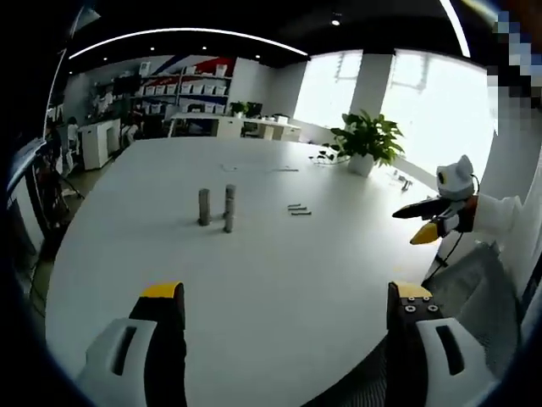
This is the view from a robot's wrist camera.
the spot at (283, 312) range from camera	22 centimetres.
the spot at (300, 330) to the spot at (426, 275) straight line	43 centimetres.
the spot at (415, 159) depth estimate	190 centimetres.
distance from camera to the spot at (246, 356)	15 centimetres.
the spot at (141, 124) z-depth	316 centimetres.
point-to-point distance the spot at (233, 339)–the spot at (246, 356)	3 centimetres.
